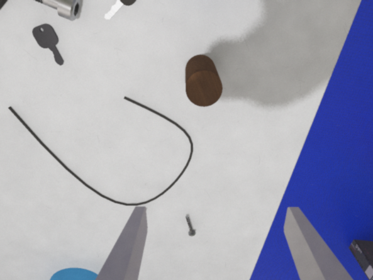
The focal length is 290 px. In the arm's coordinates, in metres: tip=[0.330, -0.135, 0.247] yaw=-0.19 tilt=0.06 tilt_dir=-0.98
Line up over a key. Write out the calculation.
Key: at (118, 7)
Where the gripper would land: (200, 105)
Offset right in the picture ≈ -0.084 m
Offset up in the picture ≈ 0.083 m
Picture right, in the arm's axes = (cos(yaw), sin(yaw)) = (cos(-0.19), sin(-0.19)) = (0.982, -0.189)
Picture up, in the arm's axes = (-sin(yaw), cos(yaw)) = (0.189, 0.982)
Move = offset right * picture right + offset up * picture up = -0.084 * (0.982, -0.189) + 0.083 * (0.189, 0.982) = (-0.067, 0.097) m
Goal = tip + move = (0.330, -0.135) + (-0.067, 0.097) = (0.263, -0.038) m
Length of the move = sqrt((-0.067)^2 + 0.097^2) = 0.118 m
Lined up already (within 0.02 m)? 0.118 >= 0.02, so no
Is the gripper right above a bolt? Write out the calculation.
Bolt: at (191, 231)
Where the gripper would land: (200, 105)
Offset right in the picture ≈ -0.009 m
Offset up in the picture ≈ -0.236 m
Picture right, in the arm's axes = (cos(yaw), sin(yaw)) = (cos(-0.19), sin(-0.19)) = (0.982, -0.189)
Picture up, in the arm's axes = (-sin(yaw), cos(yaw)) = (0.189, 0.982)
Move = offset right * picture right + offset up * picture up = -0.009 * (0.982, -0.189) + (-0.236) * (0.189, 0.982) = (-0.053, -0.230) m
Goal = tip + move = (0.330, -0.135) + (-0.053, -0.230) = (0.277, -0.365) m
Length of the move = sqrt((-0.053)^2 + (-0.230)^2) = 0.236 m
Lined up (within 0.02 m)? 0.236 >= 0.02, so no
